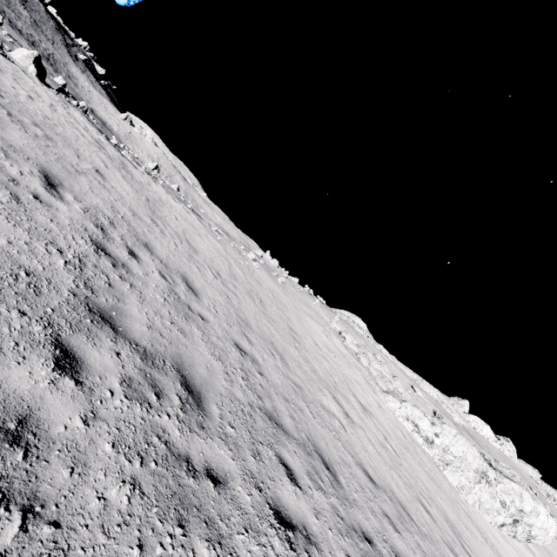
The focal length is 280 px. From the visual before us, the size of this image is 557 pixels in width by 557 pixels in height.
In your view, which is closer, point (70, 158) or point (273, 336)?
point (70, 158)

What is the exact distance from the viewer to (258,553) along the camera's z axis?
3254 mm

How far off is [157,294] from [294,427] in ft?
14.7

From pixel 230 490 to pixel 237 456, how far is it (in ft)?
2.01

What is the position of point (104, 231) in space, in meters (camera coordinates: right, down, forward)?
(-4.06, -1.11, 6.52)

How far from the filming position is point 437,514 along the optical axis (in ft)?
34.2

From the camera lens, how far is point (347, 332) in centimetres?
2214

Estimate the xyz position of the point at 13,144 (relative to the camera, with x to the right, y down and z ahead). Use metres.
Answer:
(-5.95, -3.00, 6.25)

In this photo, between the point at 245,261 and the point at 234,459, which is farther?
the point at 245,261

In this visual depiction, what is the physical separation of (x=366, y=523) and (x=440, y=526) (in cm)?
641

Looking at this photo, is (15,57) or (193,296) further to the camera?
(15,57)

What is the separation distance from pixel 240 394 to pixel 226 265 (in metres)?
8.99

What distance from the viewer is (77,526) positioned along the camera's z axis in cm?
211

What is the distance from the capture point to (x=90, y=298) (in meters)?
4.30

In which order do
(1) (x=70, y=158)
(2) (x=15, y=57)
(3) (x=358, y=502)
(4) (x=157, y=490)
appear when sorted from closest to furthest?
(4) (x=157, y=490) → (3) (x=358, y=502) → (1) (x=70, y=158) → (2) (x=15, y=57)

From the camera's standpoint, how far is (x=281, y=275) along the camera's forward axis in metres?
25.4

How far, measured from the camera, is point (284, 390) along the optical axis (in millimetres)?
7910

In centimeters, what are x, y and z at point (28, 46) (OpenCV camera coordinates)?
(-3889, -3605, 4328)

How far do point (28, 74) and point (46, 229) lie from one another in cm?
1620

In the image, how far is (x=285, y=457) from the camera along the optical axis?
5.33m

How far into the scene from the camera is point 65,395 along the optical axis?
2.81 metres

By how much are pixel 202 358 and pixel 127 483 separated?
120 inches

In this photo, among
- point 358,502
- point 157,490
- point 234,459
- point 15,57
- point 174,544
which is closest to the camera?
point 174,544
